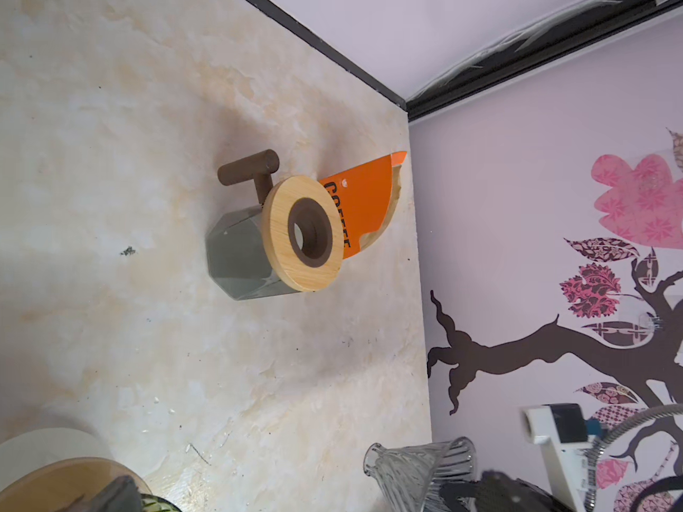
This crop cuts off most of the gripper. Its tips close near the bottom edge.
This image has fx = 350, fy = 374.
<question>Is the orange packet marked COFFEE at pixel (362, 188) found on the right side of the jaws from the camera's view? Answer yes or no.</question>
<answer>yes</answer>
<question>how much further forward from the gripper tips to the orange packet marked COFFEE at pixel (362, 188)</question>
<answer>412 mm</answer>
